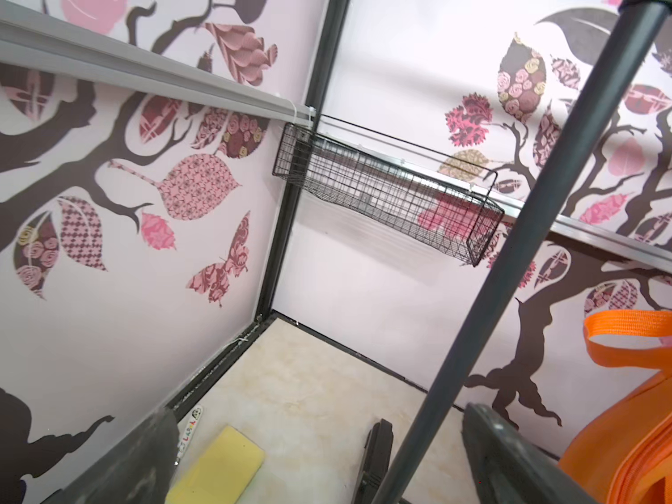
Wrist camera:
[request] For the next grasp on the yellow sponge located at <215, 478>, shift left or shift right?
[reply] Left.
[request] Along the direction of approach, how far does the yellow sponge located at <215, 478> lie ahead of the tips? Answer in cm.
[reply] Roughly 16.4cm.
